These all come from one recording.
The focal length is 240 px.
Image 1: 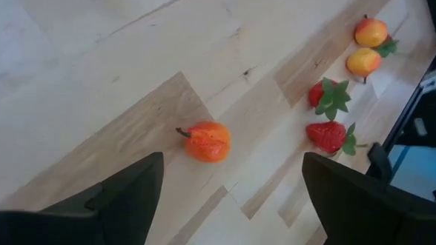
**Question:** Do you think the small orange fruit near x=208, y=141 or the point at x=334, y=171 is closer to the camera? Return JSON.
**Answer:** {"result": "point at x=334, y=171"}

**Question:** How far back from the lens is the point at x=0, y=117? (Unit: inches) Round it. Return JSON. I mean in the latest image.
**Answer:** {"result_in": 5}

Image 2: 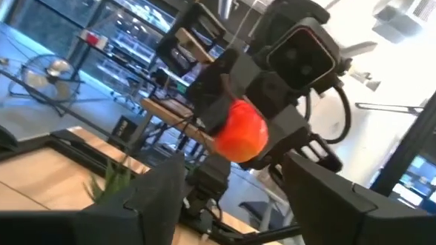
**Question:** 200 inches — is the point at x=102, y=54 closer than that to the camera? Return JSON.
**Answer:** {"result": true}

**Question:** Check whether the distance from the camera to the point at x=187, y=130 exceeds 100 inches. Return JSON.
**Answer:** {"result": false}

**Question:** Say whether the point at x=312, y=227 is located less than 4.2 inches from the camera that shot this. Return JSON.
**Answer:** {"result": true}

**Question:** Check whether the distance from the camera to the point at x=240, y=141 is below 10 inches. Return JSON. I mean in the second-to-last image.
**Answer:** {"result": true}

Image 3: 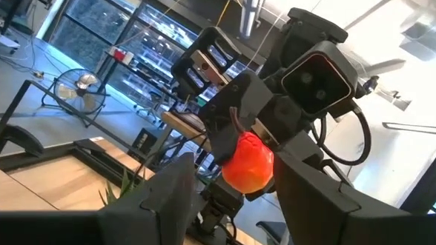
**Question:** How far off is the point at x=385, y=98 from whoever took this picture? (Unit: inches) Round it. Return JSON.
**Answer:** {"result_in": 154}

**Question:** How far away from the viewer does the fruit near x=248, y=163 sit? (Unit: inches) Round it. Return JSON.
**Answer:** {"result_in": 5}

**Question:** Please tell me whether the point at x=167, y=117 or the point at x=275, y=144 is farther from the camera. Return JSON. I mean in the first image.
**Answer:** {"result": "point at x=275, y=144"}

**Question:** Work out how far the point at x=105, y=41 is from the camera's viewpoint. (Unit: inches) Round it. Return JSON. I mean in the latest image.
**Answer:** {"result_in": 173}

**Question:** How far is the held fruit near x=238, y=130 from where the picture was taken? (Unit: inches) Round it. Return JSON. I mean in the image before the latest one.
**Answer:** {"result_in": 5}

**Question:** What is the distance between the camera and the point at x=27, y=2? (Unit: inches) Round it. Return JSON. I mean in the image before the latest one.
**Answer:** {"result_in": 159}

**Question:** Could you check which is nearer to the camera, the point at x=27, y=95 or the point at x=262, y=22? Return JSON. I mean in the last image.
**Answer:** {"result": "point at x=27, y=95"}

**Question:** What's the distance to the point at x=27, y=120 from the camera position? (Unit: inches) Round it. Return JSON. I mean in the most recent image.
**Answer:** {"result_in": 87}

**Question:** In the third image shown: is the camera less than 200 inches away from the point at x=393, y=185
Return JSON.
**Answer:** {"result": true}

